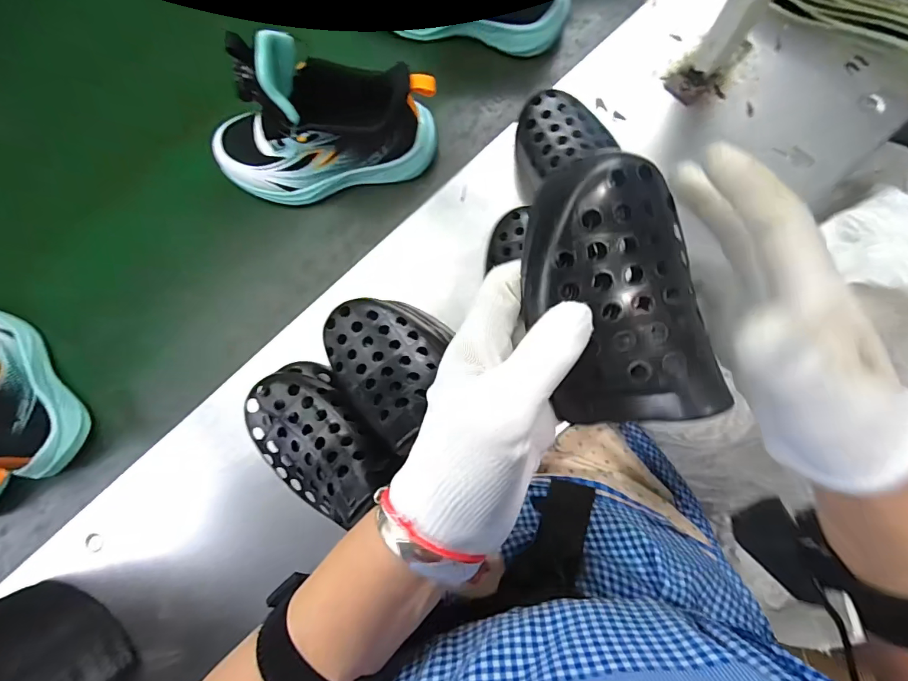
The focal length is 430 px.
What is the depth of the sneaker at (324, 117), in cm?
36.5
